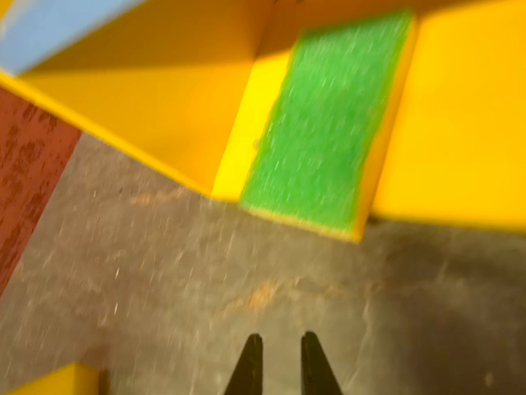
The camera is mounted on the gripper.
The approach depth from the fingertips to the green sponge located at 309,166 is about 7.3 centimeters.
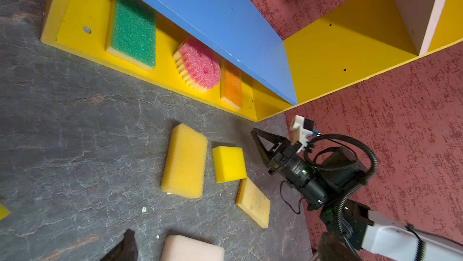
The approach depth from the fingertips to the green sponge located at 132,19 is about 29.4 centimeters.
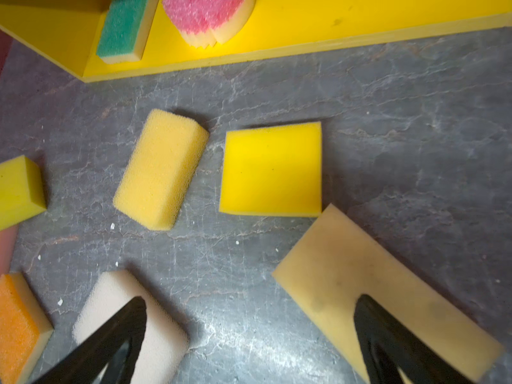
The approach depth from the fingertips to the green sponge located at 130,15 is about 29.1 centimeters.
